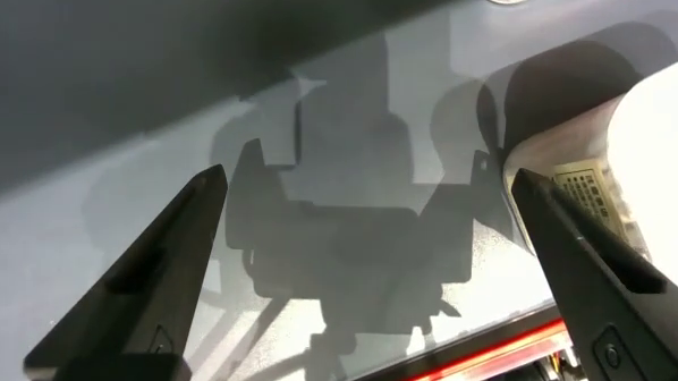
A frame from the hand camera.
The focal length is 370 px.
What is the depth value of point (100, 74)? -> 17.8 centimeters
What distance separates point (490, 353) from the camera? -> 14.9 centimeters
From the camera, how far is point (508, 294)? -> 15.2 centimeters
